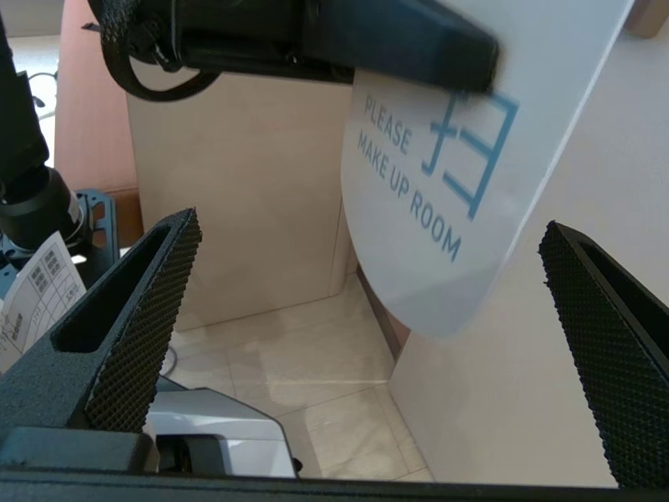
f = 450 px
point <81, 119> or point <17, 35> farther away: point <17, 35>
proximity winner point <69, 215> vs point <583, 160>: point <583, 160>
camera-to-point <224, 233> distance (centimeters): 86.3
point <278, 308> camera depth (centimeters): 111.6
depth reading for point <72, 291> (centimeters): 31.9
distance between point <72, 291> and point <69, 215> (centimeters): 22.3
line length point <17, 35> to point <583, 160> (centimeters): 240.4
